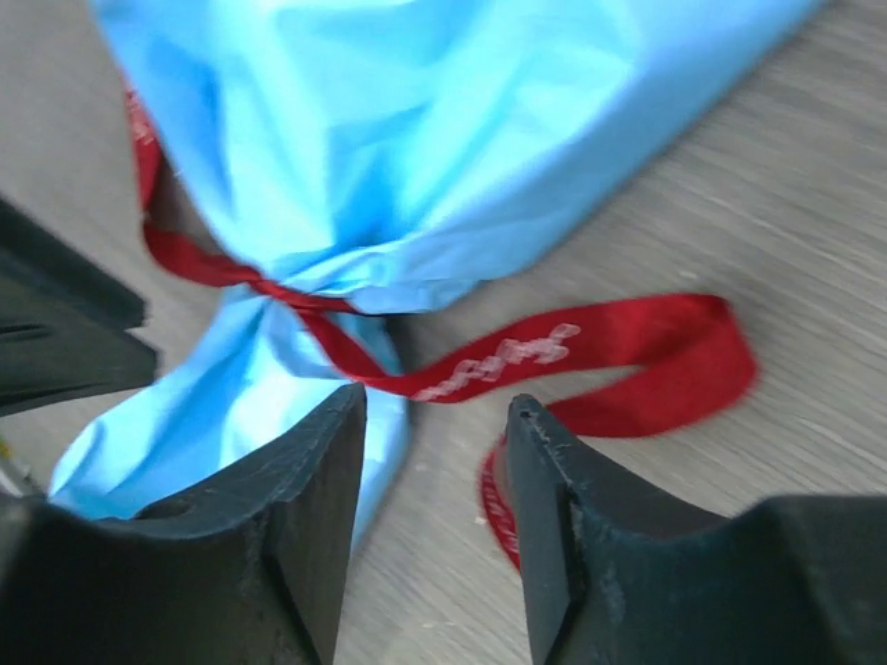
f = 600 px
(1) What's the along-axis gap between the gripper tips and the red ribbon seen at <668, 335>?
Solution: 5.9 centimetres
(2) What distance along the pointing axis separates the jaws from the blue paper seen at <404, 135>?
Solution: 9.4 centimetres
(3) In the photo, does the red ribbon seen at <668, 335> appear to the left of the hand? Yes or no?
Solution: no
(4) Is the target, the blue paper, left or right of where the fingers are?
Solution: left
